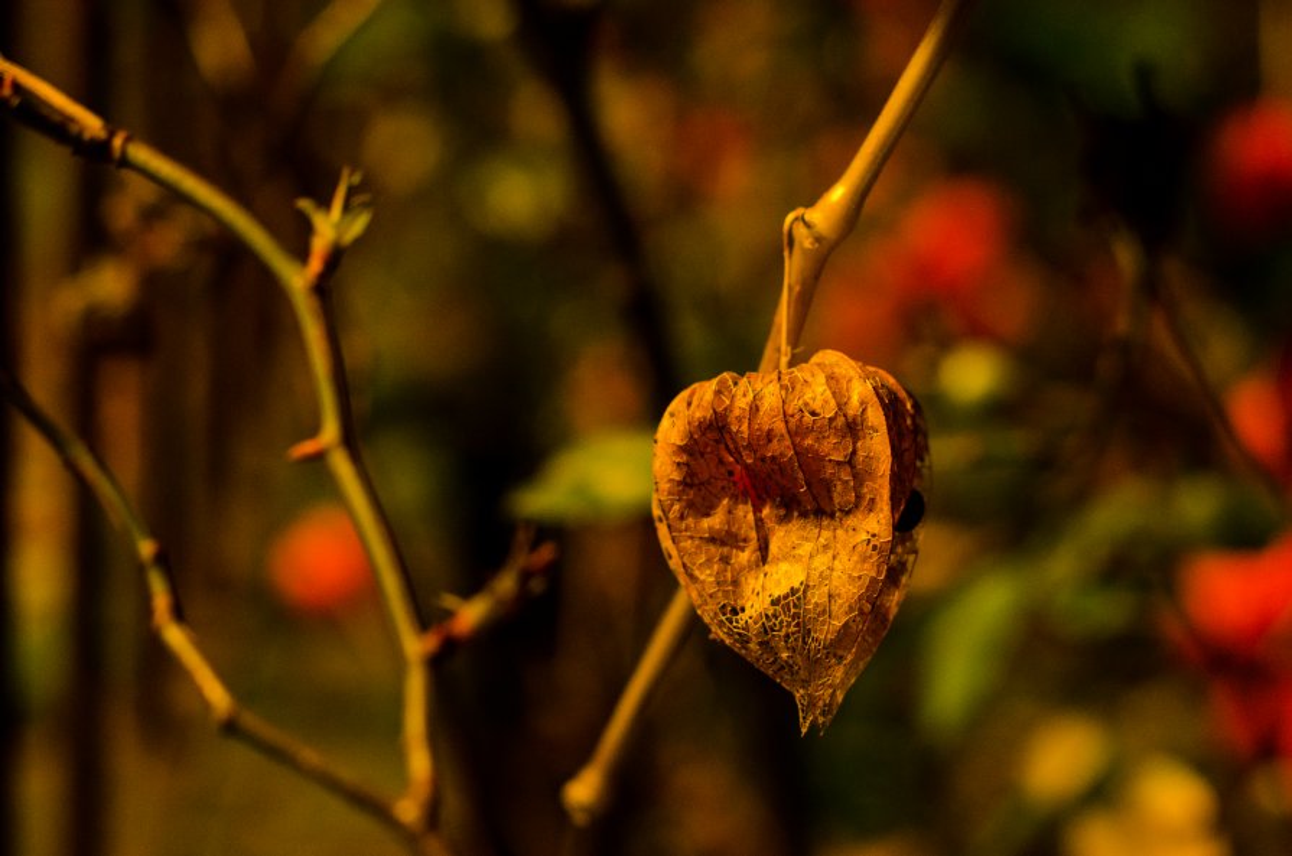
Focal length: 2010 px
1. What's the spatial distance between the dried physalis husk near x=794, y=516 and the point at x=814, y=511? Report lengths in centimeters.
~0.3 cm.
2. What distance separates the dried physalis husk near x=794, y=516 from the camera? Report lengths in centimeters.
~27.4 cm.
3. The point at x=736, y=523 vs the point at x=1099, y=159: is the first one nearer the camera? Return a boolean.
True
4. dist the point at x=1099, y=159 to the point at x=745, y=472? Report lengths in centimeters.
~11.2 cm.
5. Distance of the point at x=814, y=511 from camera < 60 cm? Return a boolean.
True
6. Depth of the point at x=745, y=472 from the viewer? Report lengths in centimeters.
~27.6 cm.
